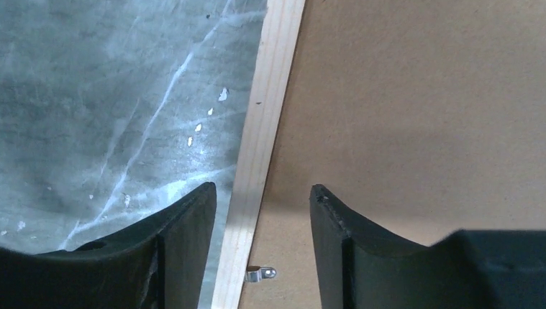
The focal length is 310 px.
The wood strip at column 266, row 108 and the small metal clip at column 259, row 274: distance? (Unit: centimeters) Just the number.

9.7

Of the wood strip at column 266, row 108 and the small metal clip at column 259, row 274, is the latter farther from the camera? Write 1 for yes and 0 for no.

1

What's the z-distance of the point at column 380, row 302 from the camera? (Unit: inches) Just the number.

2.2

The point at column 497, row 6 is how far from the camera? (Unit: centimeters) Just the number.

13.4

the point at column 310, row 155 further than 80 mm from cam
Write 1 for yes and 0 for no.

1

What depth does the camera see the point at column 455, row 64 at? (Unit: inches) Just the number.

5.5

